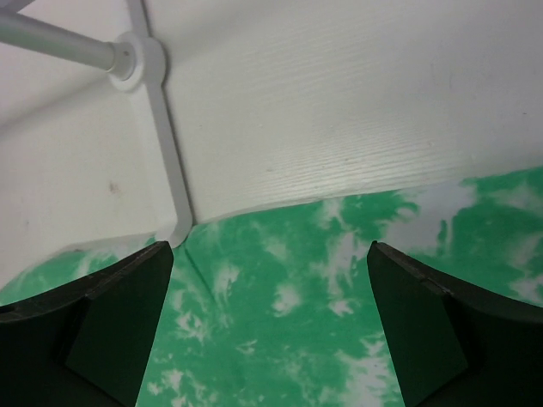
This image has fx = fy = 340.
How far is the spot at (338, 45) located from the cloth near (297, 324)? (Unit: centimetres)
Close to 22.5 centimetres.
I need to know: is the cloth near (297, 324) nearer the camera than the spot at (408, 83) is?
no
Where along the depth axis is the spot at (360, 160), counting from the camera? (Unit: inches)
I'd estimate 10.1 inches.
